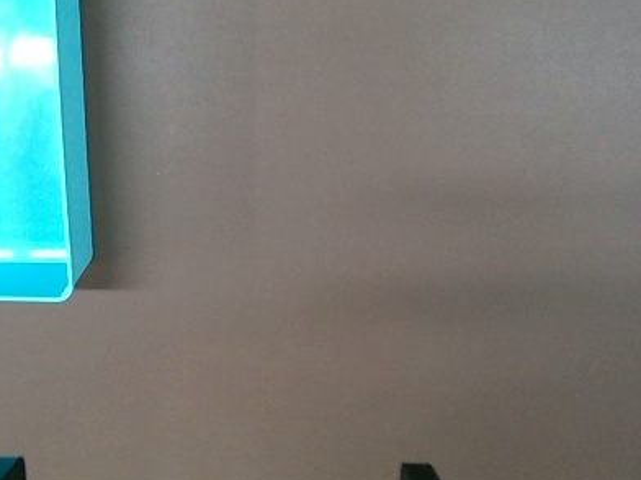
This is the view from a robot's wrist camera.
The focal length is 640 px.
Operator: Checking: how far is the bin at (69, 108) from my camera right now? Reply in plain English.
Robot: The camera sees the bin at (69, 108) at a depth of 0.526 m.
Operator: Which is farther away in this picture, the point at (283, 229) or the point at (58, 66)? Reply in plain English.
Robot: Out of the point at (283, 229) and the point at (58, 66), the one further from the camera is the point at (283, 229).
Operator: Camera distance of the point at (226, 67)? Reply in plain English.
Robot: The depth of the point at (226, 67) is 0.594 m.
Operator: Would the point at (87, 462) be more than 0.28 m from the camera in this shot? True or false?
Robot: true
Operator: I'd like to know the distance between the bin at (69, 108) and the point at (87, 462). Reply in plain English.
Robot: The direct distance between the bin at (69, 108) and the point at (87, 462) works out to 0.385 m.
